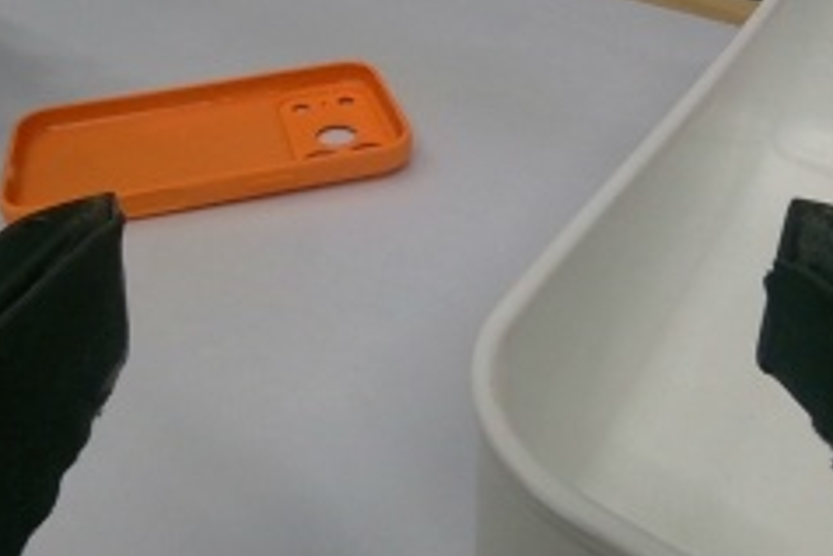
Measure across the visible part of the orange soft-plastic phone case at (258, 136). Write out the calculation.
Physical span ≈ 15.6 cm
Endpoints: (6, 176), (400, 114)
Span in pixels = √((400 − 6)² + (176 − 114)²) = 399 px
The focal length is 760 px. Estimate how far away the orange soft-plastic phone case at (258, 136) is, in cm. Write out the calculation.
Distance = focal length × physical span / span in pixels = 760 × 15.6 / 399 = 29.7 cm
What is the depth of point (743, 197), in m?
0.269
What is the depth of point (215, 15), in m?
0.419
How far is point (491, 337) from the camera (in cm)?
10.0
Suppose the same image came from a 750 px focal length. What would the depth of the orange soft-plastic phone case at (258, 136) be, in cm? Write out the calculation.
Distance = focal length × physical span / span in pixels = 750 × 15.6 / 399 = 29.3 cm
